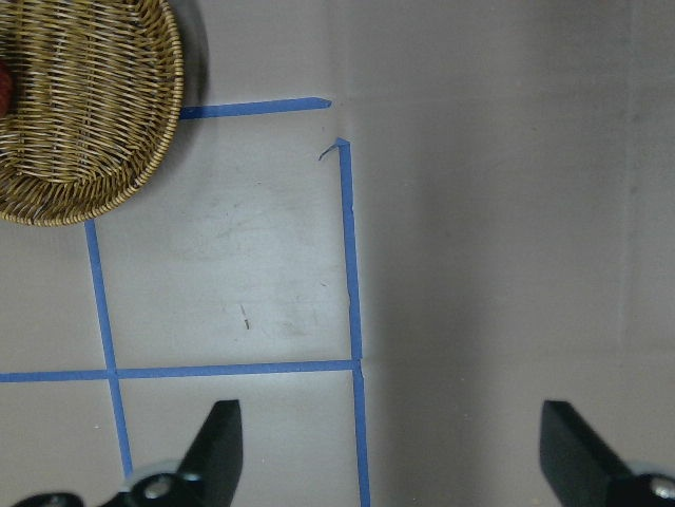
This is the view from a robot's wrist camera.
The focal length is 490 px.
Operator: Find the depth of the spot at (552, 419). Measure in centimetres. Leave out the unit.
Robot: 13.2
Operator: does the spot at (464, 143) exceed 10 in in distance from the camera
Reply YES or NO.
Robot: YES.
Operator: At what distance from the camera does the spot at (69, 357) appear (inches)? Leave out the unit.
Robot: 19.0
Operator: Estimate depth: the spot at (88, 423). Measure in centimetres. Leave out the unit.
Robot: 49.7
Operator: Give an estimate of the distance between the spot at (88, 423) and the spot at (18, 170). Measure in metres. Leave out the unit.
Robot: 0.255
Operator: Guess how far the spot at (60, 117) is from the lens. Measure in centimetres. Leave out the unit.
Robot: 43.2
